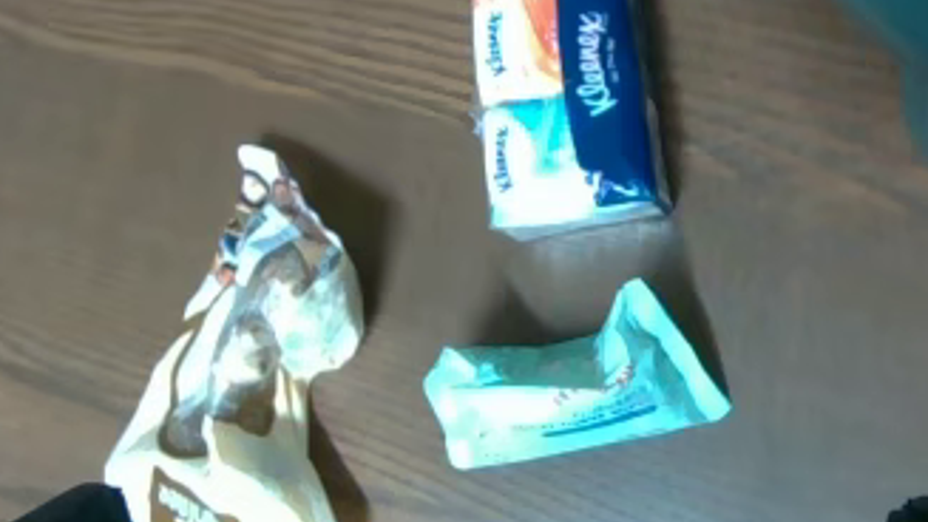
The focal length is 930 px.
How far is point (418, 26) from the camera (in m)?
0.486
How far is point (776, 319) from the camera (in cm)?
40.9
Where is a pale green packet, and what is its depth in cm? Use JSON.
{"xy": [594, 392], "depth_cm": 37.4}
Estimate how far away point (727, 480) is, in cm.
40.4
